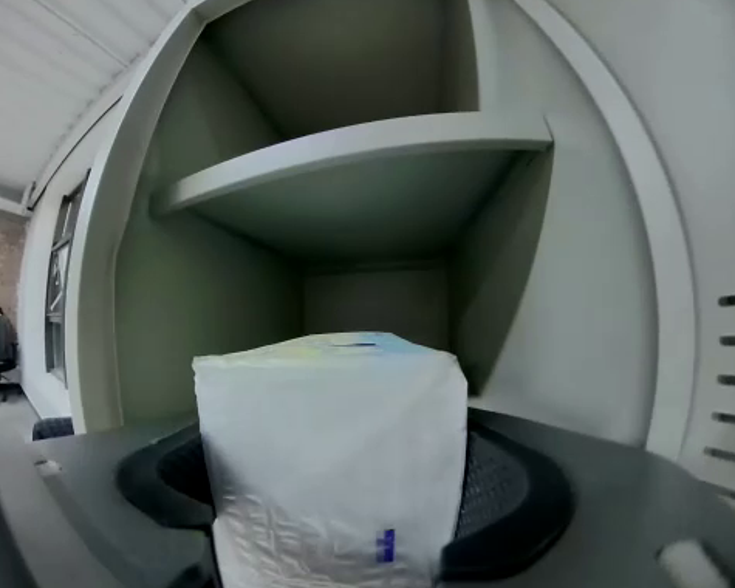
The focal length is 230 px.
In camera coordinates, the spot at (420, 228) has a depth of 9.9 in.
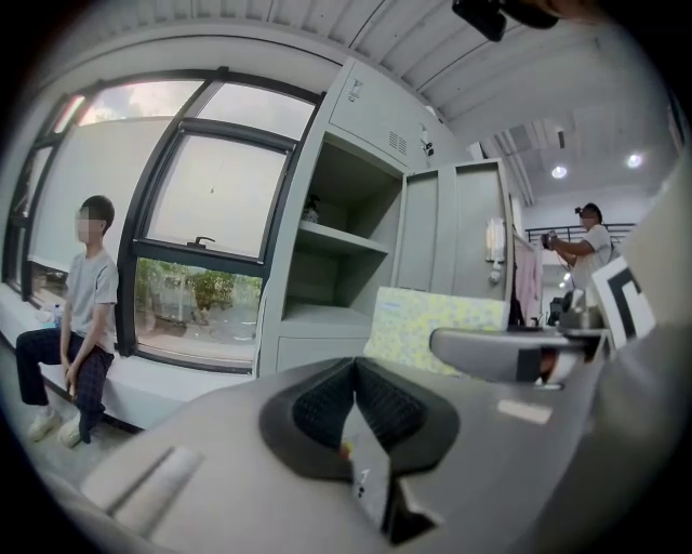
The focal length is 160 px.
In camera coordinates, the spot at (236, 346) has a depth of 34.2 in.
